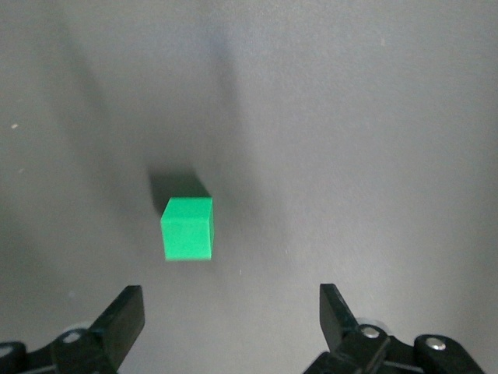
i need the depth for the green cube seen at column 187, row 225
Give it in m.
~0.220 m
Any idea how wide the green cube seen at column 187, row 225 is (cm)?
~3.8 cm
